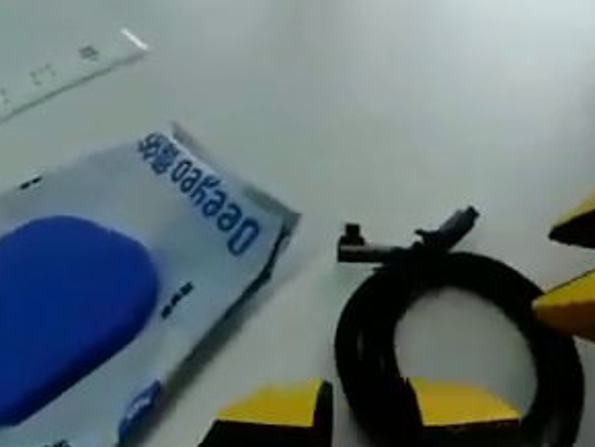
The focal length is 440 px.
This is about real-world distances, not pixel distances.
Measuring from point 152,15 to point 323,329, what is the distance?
0.319m

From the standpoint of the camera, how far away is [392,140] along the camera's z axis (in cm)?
24.1

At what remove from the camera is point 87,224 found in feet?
0.597

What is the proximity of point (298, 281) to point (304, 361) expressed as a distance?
0.119 ft

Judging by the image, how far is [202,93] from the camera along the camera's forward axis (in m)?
0.268

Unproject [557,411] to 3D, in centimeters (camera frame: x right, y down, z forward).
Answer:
(9.5, 7.7, 13.5)

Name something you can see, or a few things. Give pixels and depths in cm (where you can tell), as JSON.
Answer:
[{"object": "blue lid", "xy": [58, 322], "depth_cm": 15.4}, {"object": "white table", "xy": [366, 5], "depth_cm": 36.0}, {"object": "coiled black cable", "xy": [458, 271]}]

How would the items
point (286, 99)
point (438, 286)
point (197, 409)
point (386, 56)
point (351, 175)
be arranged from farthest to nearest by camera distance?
1. point (386, 56)
2. point (286, 99)
3. point (351, 175)
4. point (438, 286)
5. point (197, 409)

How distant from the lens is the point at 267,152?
9.18 inches

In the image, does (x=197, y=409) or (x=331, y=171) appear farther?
(x=331, y=171)

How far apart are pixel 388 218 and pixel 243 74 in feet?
0.483

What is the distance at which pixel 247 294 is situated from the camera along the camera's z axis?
0.555 ft

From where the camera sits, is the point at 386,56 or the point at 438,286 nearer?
the point at 438,286

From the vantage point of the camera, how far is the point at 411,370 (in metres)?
0.158

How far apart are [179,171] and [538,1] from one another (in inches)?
18.39

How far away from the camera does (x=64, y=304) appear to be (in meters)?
0.159

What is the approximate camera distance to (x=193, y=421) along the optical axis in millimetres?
148

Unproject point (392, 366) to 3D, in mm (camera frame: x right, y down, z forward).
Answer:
(32, 51, 147)
